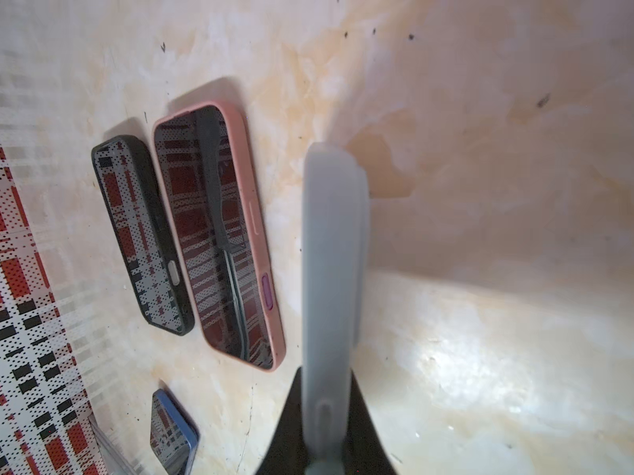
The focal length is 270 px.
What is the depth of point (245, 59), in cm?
12.8
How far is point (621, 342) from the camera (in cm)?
8.1
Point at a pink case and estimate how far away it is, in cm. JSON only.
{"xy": [178, 165], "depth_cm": 16.0}
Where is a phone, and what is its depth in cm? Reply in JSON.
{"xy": [122, 164], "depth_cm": 19.4}
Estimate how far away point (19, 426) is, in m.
0.505
